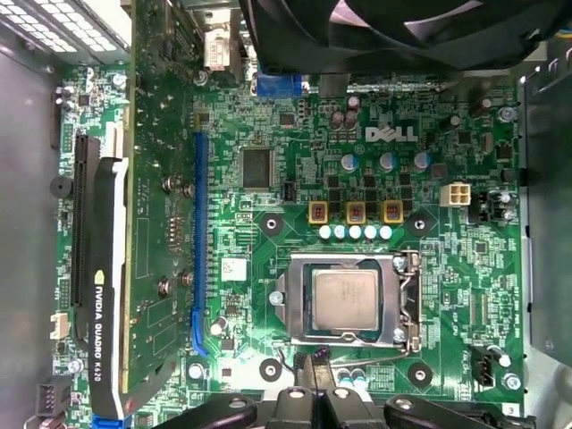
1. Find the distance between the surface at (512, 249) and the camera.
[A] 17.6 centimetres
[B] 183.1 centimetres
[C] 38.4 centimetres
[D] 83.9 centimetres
[A] 17.6 centimetres
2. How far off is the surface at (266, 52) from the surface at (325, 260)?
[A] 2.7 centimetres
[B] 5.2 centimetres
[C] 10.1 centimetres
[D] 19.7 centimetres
[C] 10.1 centimetres
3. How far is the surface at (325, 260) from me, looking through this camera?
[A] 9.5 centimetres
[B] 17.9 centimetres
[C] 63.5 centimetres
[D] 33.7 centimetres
[B] 17.9 centimetres
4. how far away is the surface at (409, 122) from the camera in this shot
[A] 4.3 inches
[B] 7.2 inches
[B] 7.2 inches
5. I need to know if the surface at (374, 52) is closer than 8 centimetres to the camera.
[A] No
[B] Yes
[A] No
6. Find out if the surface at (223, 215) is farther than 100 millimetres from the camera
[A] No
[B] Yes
[B] Yes
